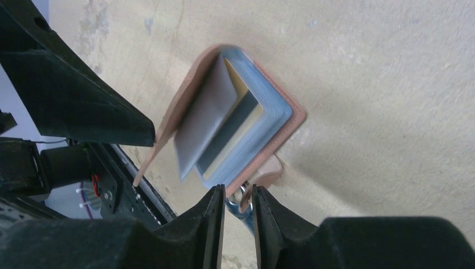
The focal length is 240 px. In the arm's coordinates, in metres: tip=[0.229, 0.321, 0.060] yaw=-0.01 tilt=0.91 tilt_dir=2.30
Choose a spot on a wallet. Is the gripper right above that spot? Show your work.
Wallet: pixel (233, 117)
Where the gripper would land: (281, 179)
Error right in the image ≈ -0.029 m
Error up in the image ≈ 0.047 m
Image right, in the arm's axes = (cos(yaw), sin(yaw)) = (cos(-0.01), sin(-0.01)) = (1.000, -0.010)
Image up, in the arm's axes = (-sin(yaw), cos(yaw)) = (0.010, 1.000)
Move = error right × image right + error up × image up = -0.029 × (1.000, -0.010) + 0.047 × (0.010, 1.000) = (-0.029, 0.047) m
Goal = tip + move = (0.229, 0.321) + (-0.029, 0.047) = (0.200, 0.368) m
Length of the move = √((-0.029)² + 0.047²) = 0.055 m
Lined up (within 0.02 m)? 0.055 ≥ 0.02, so no
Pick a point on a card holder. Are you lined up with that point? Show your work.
Card holder: pixel (182, 101)
Where the gripper would land: (281, 179)
Error right in the image ≈ -0.074 m
Error up in the image ≈ 0.059 m
Image right, in the arm's axes = (cos(yaw), sin(yaw)) = (cos(-0.01), sin(-0.01)) = (1.000, -0.010)
Image up, in the arm's axes = (-sin(yaw), cos(yaw)) = (0.010, 1.000)
Move = error right × image right + error up × image up = -0.074 × (1.000, -0.010) + 0.059 × (0.010, 1.000) = (-0.073, 0.060) m
Goal = tip + move = (0.229, 0.321) + (-0.073, 0.060) = (0.156, 0.381) m
Length of the move = √((-0.073)² + 0.060²) = 0.094 m
Lined up (within 0.02 m)? 0.094 ≥ 0.02, so no
